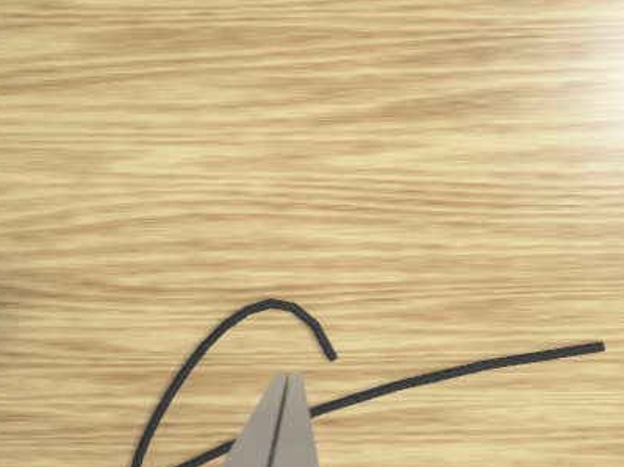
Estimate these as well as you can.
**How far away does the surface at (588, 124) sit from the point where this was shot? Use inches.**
I'd say 15 in.

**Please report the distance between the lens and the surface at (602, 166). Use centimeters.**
Looks like 38 cm.

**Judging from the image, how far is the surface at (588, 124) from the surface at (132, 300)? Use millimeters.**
My estimate is 295 mm.

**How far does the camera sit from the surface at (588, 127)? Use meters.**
0.38 m, roughly.

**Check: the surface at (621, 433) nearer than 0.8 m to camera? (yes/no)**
yes

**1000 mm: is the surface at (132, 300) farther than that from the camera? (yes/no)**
no

